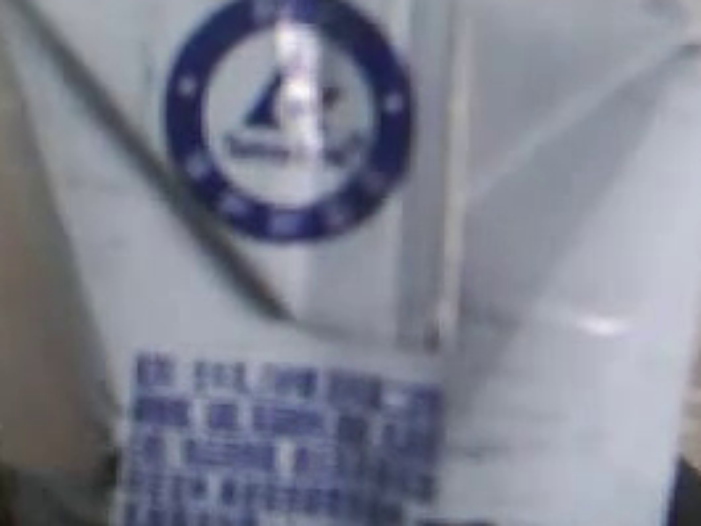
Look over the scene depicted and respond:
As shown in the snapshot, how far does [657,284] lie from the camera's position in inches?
3.13

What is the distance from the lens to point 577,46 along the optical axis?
0.242ft

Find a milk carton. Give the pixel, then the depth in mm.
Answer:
(347, 374), 78 mm

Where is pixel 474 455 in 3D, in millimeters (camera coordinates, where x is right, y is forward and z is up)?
(7, 80, -12)

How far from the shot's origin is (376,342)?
0.255 feet

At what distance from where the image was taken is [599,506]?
0.272ft

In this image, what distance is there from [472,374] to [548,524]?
11mm

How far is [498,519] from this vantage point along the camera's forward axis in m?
0.081

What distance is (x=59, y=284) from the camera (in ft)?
0.259

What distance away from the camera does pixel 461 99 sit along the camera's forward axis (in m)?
0.074

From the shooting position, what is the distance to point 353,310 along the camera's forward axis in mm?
77

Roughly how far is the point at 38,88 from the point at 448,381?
0.030 m

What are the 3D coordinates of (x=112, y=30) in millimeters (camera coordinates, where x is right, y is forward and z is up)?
(-14, 74, 13)
